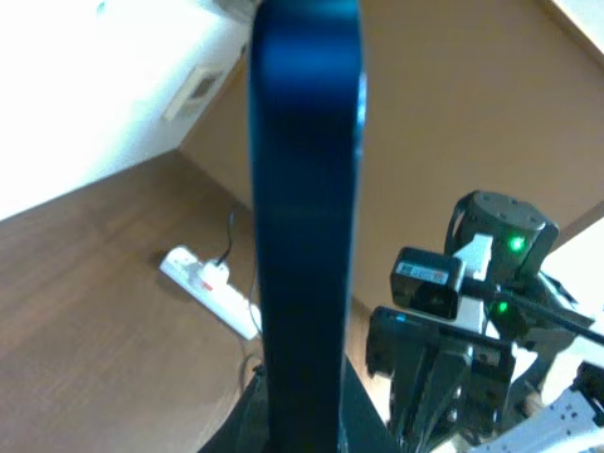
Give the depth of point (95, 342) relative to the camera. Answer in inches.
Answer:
21.0
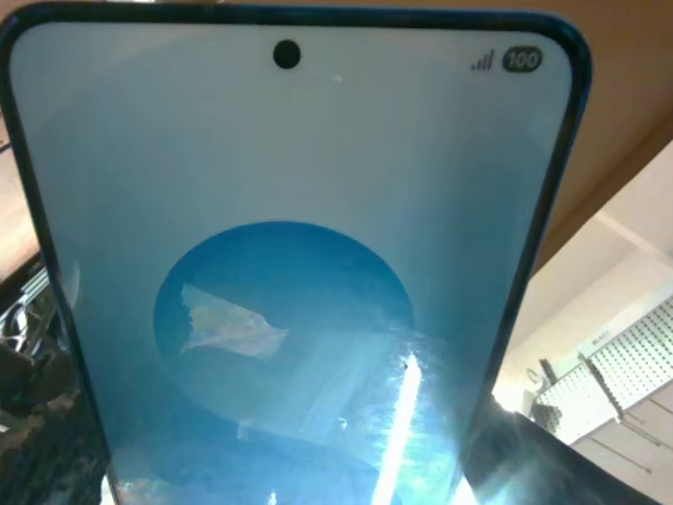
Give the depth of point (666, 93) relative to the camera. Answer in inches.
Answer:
32.2
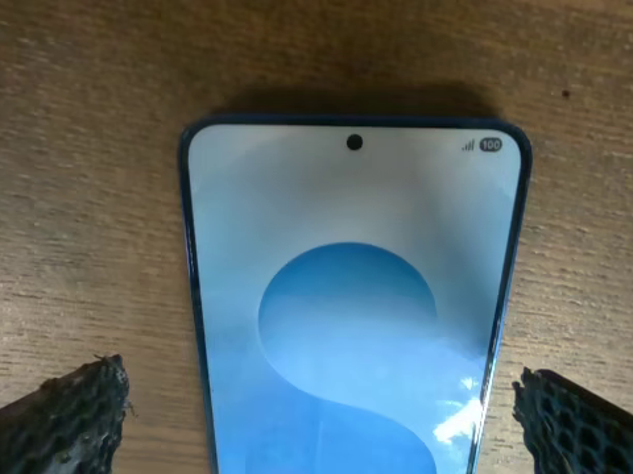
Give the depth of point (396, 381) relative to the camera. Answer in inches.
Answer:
4.4
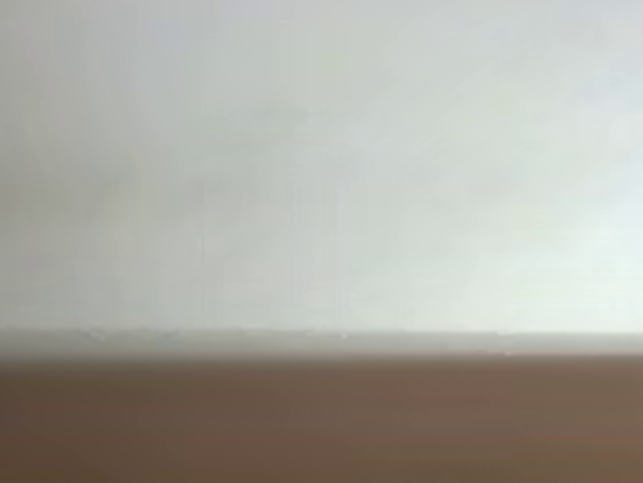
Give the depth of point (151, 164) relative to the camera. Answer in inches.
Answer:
24.0
